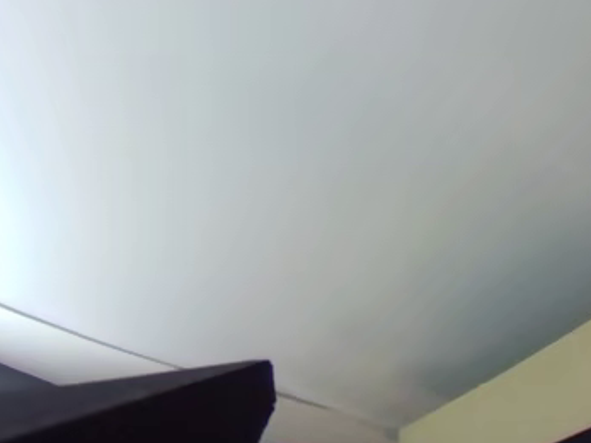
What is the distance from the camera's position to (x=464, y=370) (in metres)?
1.08

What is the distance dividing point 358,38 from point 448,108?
0.12 meters

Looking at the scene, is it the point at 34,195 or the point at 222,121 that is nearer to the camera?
the point at 222,121

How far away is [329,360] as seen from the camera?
3.801ft

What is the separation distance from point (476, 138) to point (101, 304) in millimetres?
852

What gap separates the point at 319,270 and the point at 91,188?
369 millimetres

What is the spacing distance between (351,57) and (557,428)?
0.49m

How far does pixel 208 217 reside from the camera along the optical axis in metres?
0.84

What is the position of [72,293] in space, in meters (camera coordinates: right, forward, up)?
(-0.472, 1.151, -0.143)

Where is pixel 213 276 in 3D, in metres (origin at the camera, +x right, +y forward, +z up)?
(-0.138, 0.970, -0.090)

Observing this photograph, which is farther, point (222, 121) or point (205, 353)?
point (205, 353)

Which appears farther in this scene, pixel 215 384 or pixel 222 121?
pixel 222 121

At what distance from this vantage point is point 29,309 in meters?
1.27

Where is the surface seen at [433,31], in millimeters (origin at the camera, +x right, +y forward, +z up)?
(123, 520, 180)

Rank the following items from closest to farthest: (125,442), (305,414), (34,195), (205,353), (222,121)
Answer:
(125,442) → (222,121) → (34,195) → (205,353) → (305,414)

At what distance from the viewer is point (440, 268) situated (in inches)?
32.51

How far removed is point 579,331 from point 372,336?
0.45 meters

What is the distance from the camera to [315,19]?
538 millimetres

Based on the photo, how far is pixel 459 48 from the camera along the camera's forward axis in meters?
0.53

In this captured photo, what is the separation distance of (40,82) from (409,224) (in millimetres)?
519

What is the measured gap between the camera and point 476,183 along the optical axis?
2.205ft

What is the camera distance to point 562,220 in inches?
27.16

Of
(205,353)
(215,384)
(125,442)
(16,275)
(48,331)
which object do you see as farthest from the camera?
(48,331)
